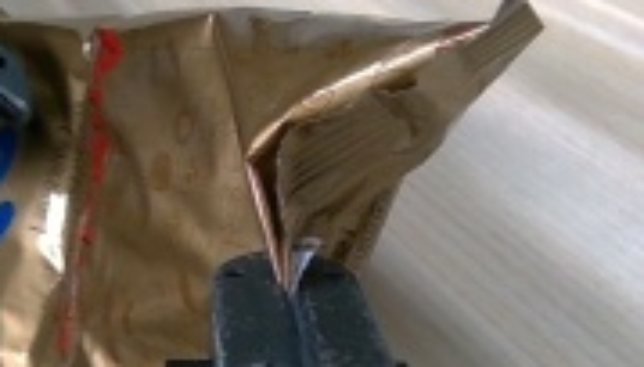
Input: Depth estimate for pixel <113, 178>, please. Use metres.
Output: Approx. 0.128 m.
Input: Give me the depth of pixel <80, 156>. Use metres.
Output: Approx. 0.138 m.
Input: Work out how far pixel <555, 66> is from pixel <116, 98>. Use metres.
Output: Approx. 0.083 m.
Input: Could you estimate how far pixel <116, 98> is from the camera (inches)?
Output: Approx. 5.0 in.
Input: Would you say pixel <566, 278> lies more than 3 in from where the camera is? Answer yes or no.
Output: Yes.
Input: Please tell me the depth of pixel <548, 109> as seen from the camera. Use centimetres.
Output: Approx. 15.4 cm.
